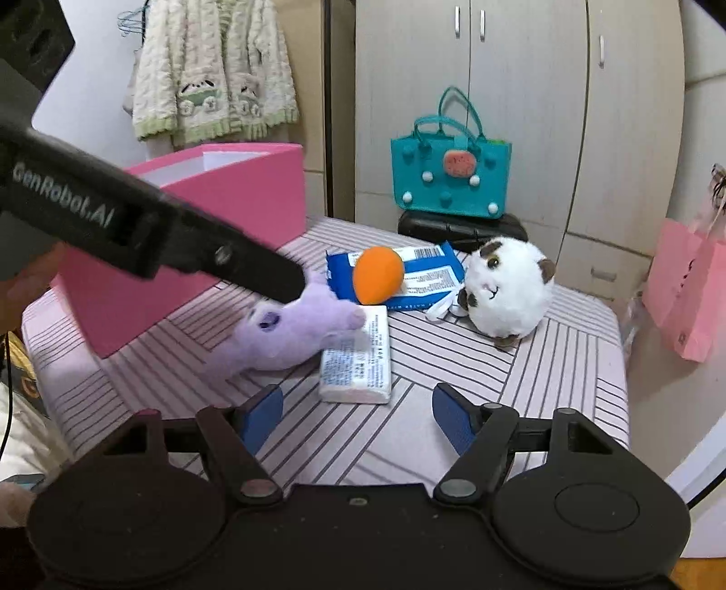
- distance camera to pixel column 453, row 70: 0.733 meters
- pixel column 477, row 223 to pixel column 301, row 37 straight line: 0.902 meters
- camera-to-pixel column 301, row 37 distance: 0.885 meters
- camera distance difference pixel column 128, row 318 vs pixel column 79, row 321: 0.039 meters
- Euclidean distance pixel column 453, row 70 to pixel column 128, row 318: 0.960 meters
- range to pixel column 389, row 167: 0.965 meters
